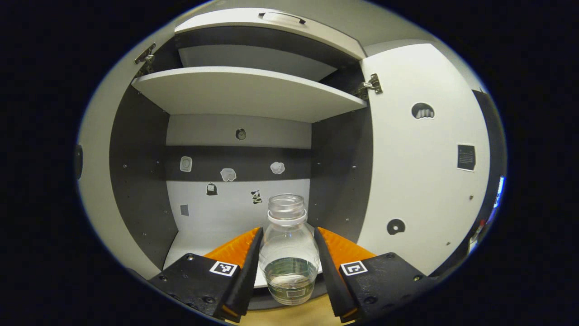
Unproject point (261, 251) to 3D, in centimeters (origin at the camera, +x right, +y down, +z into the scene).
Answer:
(-2.5, 9.1, 11.1)

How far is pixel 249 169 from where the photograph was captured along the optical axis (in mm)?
426

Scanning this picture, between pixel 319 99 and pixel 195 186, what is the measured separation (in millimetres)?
427

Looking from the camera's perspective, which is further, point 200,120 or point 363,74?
point 200,120

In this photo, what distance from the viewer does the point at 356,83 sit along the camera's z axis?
0.287m

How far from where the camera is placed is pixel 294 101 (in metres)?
0.308

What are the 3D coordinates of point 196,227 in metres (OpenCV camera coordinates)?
(-0.304, 0.234, 0.365)

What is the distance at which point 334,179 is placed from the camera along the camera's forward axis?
389mm

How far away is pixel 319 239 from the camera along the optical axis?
0.394 ft

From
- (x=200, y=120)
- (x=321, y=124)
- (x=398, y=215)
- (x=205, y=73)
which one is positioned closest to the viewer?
(x=205, y=73)

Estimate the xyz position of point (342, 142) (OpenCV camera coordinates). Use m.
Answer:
(0.144, -0.069, 0.363)

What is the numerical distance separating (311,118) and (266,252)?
1.434 ft

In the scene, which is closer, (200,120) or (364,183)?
(364,183)

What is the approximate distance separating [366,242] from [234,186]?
39.3cm

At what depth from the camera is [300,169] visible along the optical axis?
0.489 metres

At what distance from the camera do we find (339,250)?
0.310ft

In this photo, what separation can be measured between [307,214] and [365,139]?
37.6 cm

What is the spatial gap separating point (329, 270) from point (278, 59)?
0.499 meters

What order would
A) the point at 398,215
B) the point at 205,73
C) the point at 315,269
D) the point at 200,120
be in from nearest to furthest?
the point at 315,269 < the point at 205,73 < the point at 398,215 < the point at 200,120

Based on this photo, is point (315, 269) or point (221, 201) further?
point (221, 201)

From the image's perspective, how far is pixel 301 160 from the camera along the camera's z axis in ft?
1.605

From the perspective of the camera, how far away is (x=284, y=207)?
112 millimetres

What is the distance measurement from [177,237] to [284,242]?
0.447m
